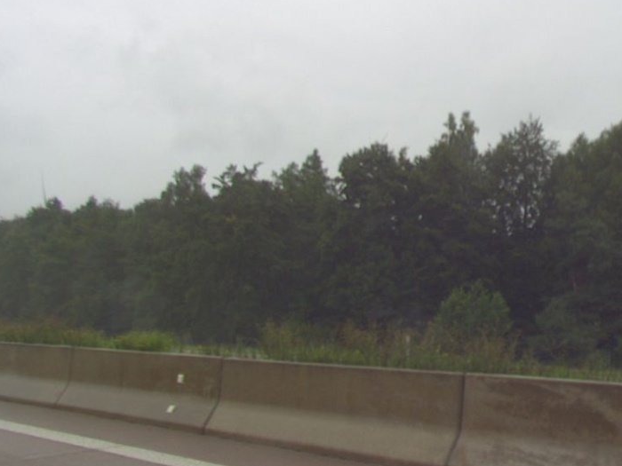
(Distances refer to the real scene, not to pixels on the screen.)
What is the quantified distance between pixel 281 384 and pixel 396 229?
67784mm

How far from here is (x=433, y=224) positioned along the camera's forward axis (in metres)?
76.0

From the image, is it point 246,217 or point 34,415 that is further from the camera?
point 246,217

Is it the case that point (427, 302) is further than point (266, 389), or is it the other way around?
point (427, 302)

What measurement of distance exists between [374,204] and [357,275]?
590 centimetres

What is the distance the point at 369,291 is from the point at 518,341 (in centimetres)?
6587

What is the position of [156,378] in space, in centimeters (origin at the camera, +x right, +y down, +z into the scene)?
(-176, 168, 1082)

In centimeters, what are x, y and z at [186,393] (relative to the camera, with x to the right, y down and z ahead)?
(-137, 177, 1032)

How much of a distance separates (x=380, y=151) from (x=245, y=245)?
46.5ft

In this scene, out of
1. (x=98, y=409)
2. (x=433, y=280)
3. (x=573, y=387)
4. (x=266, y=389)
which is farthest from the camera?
(x=433, y=280)

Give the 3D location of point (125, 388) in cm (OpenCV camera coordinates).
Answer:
(-221, 187, 1137)

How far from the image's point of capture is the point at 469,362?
7.83 m

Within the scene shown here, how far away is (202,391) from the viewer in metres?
10.0

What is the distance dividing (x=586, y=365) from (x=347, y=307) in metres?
69.9

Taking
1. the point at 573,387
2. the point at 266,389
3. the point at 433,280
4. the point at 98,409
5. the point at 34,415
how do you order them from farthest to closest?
the point at 433,280
the point at 34,415
the point at 98,409
the point at 266,389
the point at 573,387

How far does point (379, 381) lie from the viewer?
798cm

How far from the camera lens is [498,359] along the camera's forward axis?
7.28 metres

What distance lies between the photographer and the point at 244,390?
948cm

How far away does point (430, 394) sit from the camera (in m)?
7.45

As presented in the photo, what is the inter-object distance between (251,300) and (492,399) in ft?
235

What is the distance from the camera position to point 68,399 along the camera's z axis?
40.1ft

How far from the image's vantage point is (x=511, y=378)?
6.77 metres

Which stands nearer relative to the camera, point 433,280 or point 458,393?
point 458,393
